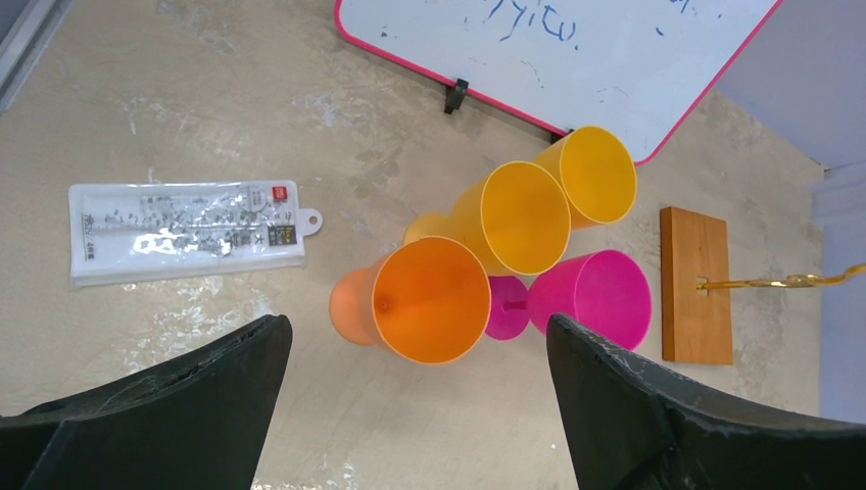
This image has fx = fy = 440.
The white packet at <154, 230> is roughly 7.9 cm across.
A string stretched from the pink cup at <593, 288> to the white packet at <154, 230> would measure 38.6 cm.
